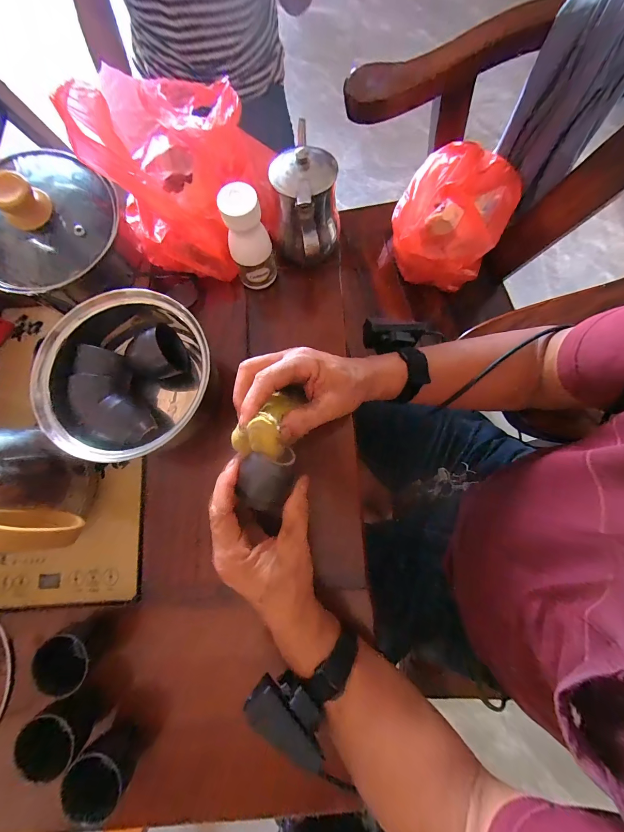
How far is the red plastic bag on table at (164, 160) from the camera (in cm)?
34.5
